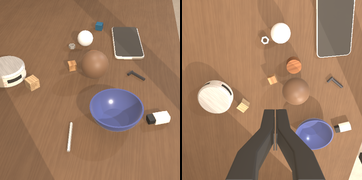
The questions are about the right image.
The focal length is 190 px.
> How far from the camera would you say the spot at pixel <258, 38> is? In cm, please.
43.4
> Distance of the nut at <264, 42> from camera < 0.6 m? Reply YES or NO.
YES
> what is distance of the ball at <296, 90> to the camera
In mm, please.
423
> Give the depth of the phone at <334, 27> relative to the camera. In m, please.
0.408
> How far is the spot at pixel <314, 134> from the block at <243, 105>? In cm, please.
22.7
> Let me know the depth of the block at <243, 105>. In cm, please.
49.4
